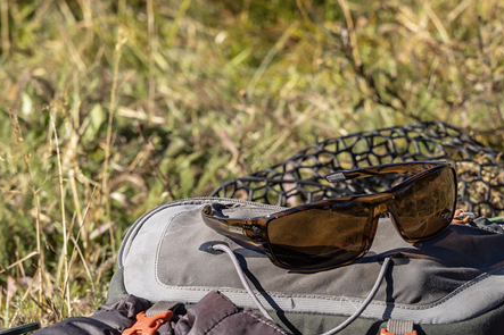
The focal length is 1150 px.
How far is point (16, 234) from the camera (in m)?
1.032
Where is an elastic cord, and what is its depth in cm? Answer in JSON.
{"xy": [327, 333], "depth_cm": 65.8}
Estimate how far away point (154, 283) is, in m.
0.708
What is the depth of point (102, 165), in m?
1.098
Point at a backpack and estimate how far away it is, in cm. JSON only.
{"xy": [416, 289], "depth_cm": 66.0}
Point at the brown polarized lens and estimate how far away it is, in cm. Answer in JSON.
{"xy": [320, 236], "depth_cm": 67.0}
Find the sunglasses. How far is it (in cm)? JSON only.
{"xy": [349, 217], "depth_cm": 66.8}
